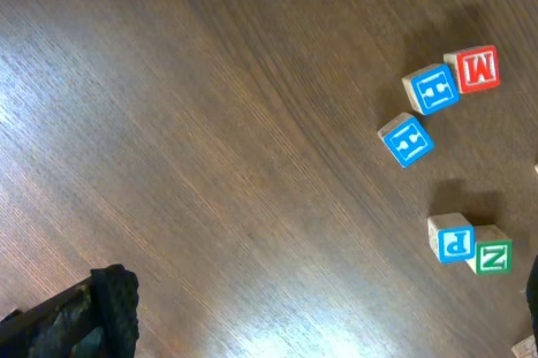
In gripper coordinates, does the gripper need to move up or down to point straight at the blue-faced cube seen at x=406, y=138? Down.
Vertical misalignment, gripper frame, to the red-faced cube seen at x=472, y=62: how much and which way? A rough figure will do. Up 1 cm.
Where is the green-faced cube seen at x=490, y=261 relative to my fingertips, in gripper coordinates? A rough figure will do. Right 14 cm, down 15 cm and forward 17 cm.
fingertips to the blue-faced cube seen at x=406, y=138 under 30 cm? Yes.
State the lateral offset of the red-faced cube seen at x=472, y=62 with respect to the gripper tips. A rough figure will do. Right 11 cm.
